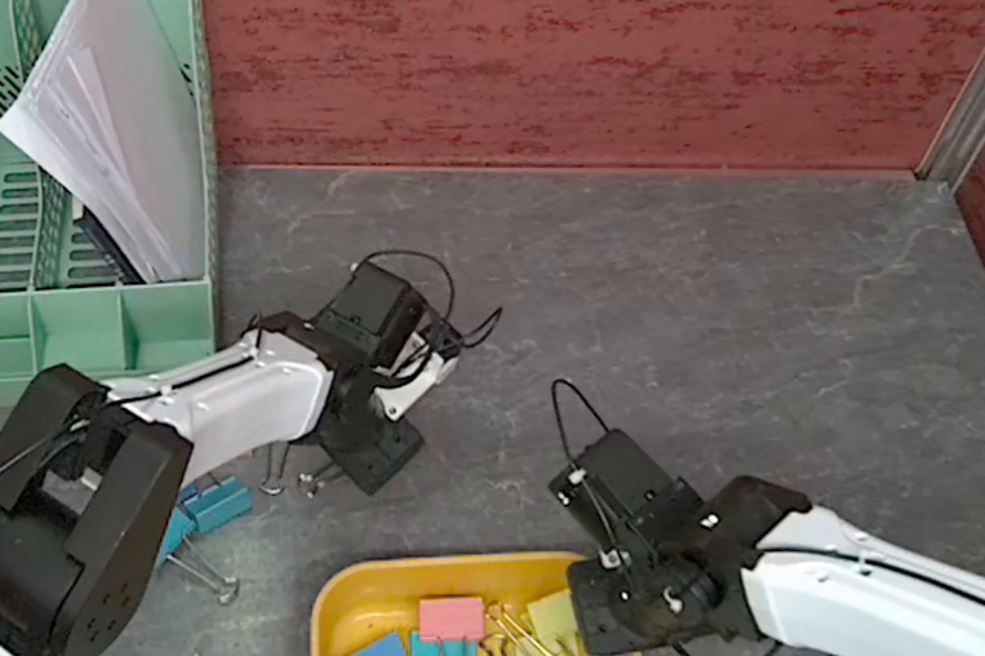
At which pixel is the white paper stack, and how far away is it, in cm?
(113, 93), 95.0 cm
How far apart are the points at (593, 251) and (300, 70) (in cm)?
36.1
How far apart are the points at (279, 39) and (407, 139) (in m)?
0.196
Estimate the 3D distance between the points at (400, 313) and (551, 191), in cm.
44.7
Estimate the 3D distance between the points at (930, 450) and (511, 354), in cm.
39.0
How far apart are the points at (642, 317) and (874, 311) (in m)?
0.235
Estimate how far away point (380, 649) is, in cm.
87.9
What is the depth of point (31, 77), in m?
0.906
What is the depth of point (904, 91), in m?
1.190
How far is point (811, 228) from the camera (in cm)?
119.2
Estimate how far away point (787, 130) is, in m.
1.226
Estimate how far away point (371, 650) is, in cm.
87.6
